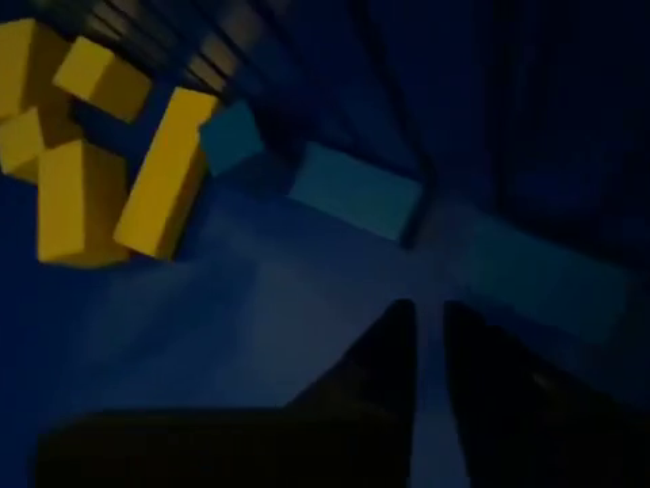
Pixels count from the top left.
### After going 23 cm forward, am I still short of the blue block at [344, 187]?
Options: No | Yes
No

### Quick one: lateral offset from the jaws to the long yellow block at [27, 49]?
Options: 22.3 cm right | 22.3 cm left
22.3 cm left

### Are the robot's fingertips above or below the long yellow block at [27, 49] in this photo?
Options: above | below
below

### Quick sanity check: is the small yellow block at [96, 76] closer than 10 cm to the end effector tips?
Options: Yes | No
No

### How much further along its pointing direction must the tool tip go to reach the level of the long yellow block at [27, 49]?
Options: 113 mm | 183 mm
183 mm

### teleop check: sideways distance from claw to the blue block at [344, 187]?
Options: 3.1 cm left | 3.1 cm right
3.1 cm left

